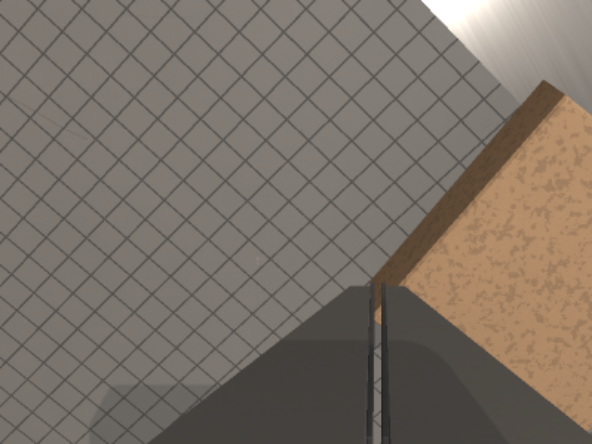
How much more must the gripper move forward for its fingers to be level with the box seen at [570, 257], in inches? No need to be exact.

3 inches

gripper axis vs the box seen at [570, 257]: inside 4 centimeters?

no

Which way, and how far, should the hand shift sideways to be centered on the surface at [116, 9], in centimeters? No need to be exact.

8 centimeters left

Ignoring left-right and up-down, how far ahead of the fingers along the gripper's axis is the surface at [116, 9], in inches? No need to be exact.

4 inches

